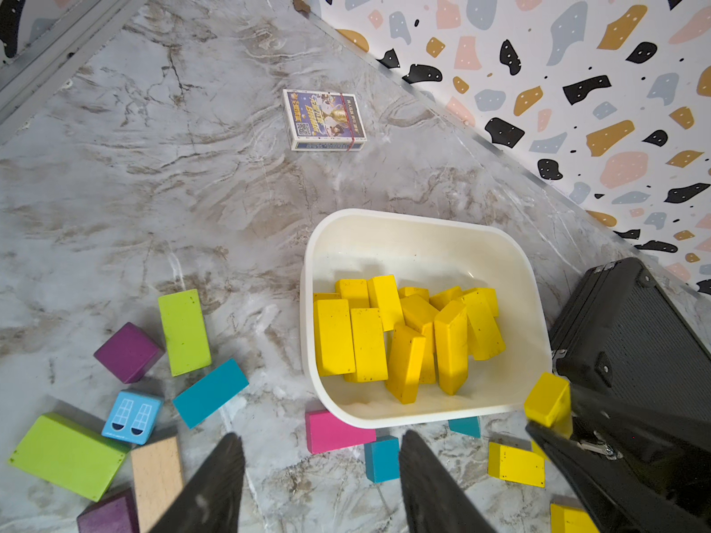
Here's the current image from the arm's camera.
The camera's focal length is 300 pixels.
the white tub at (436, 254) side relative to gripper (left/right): right
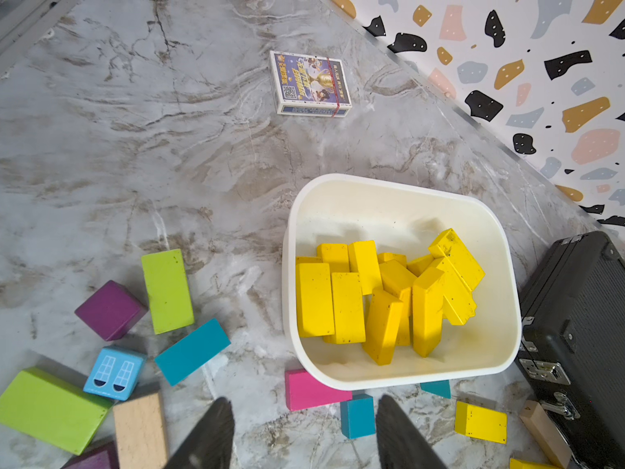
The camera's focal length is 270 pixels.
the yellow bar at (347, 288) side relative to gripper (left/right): right
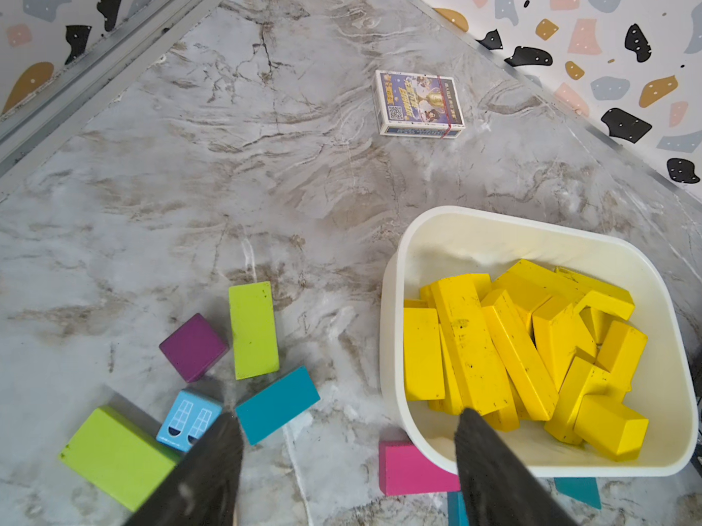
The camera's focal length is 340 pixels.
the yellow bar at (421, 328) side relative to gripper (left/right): right
